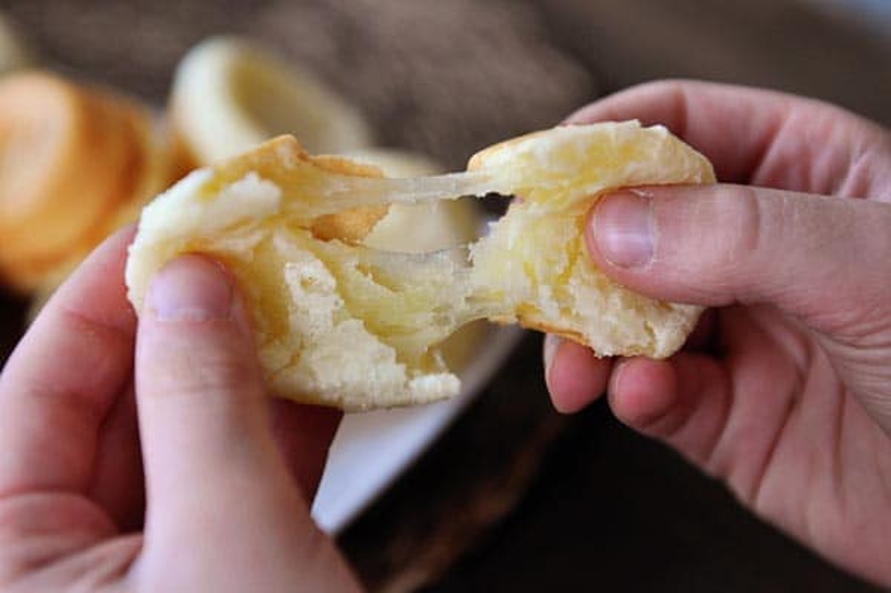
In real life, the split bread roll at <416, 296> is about 10.5 cm long.
